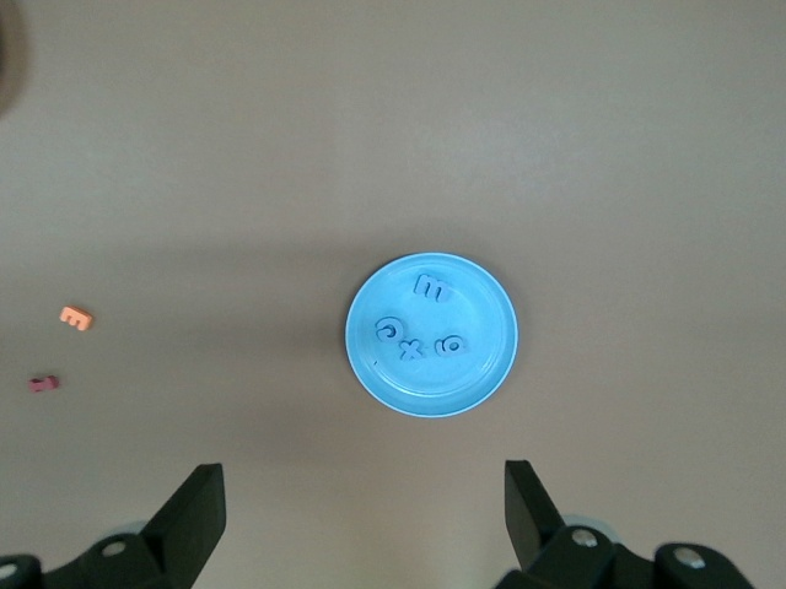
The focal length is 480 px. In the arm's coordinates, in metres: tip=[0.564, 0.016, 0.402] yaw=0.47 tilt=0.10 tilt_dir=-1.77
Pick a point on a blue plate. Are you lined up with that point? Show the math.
Blue plate: pixel (432, 330)
Where the gripper would land: (404, 282)
Error right in the image ≈ 0.033 m
Error up in the image ≈ -0.058 m
Image right, in the arm's axes = (cos(yaw), sin(yaw)) = (cos(0.47), sin(0.47)) = (0.892, 0.453)
Image up, in the arm's axes = (-sin(yaw), cos(yaw)) = (-0.453, 0.892)
Move = error right × image right + error up × image up = 0.033 × (0.892, 0.453) + (-0.058) × (-0.453, 0.892) = (0.056, -0.037) m
Goal = tip + move = (0.564, 0.016) + (0.056, -0.037) = (0.620, -0.021) m
Distance to move = √(0.056² + (-0.037)²) = 0.067 m
Lined up (within 0.02 m)? 0.067 ≥ 0.02, so no
